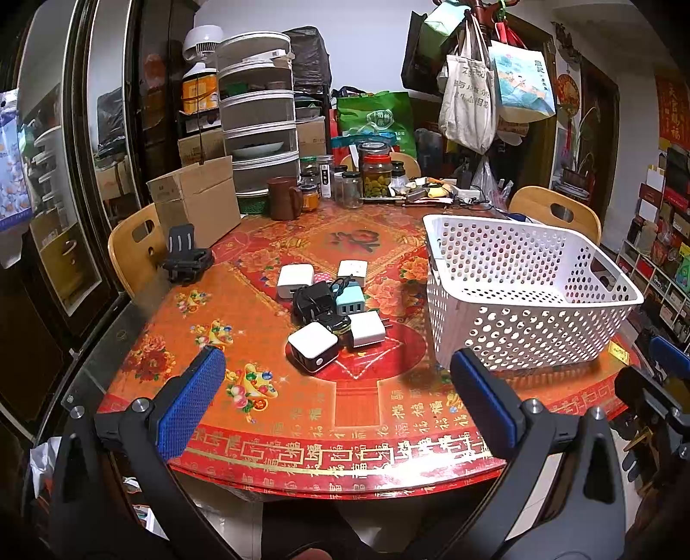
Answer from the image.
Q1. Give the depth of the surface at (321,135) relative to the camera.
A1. 1.128 m

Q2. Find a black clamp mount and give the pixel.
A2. (187,258)

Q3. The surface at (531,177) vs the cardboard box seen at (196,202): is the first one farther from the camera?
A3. yes

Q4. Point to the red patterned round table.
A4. (345,456)

